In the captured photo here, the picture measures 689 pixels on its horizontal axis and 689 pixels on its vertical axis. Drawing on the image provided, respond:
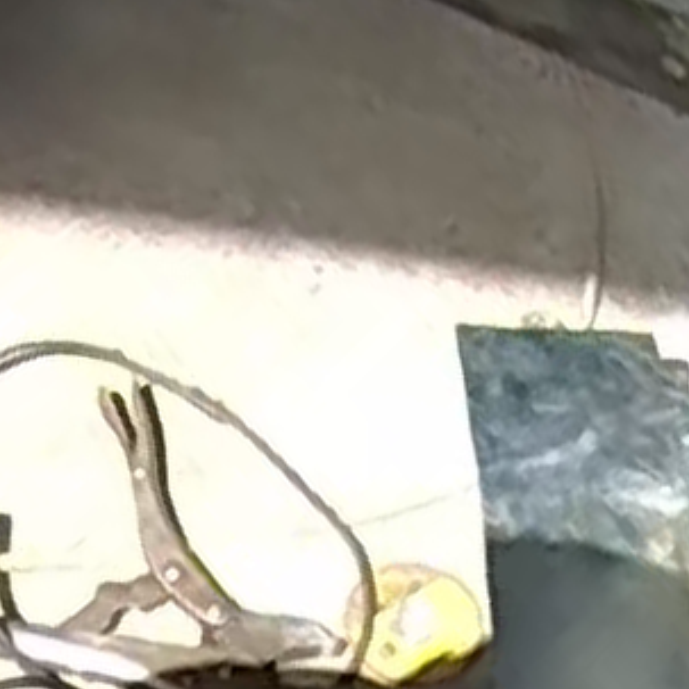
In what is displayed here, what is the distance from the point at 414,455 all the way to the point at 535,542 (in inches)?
14.62

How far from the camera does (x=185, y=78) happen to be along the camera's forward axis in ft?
3.669

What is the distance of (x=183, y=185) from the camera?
42.34 inches

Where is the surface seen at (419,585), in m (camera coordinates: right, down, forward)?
(0.038, 0.124, 0.911)

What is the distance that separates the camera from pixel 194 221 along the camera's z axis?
1.063m

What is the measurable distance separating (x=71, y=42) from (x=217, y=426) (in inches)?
11.98

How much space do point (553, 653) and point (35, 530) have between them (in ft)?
1.319

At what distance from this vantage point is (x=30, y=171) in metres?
1.063

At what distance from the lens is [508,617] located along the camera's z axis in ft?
1.876

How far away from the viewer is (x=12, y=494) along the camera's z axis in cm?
91.2

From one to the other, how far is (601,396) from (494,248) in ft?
1.465

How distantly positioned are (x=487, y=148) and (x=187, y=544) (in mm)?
352

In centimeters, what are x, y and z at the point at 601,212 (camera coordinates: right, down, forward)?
(15.8, -8.1, 109.0)

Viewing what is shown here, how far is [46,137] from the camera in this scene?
1078 millimetres

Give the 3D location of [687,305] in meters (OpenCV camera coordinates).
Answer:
(0.204, -0.023, 1.056)

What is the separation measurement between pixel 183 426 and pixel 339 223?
0.184 meters

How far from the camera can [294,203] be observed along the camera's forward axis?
3.542ft

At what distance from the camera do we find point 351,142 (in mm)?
1099
